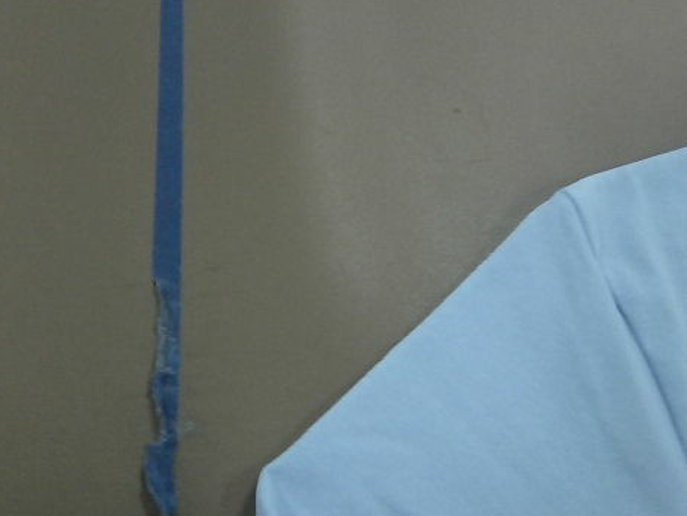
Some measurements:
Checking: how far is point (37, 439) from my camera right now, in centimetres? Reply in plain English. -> It's roughly 20.1 centimetres from the lens.
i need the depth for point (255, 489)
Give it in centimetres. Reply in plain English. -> The camera is 20.5 centimetres from point (255, 489).
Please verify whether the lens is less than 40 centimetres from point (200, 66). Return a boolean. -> True
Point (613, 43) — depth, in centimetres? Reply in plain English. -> Roughly 34.7 centimetres.
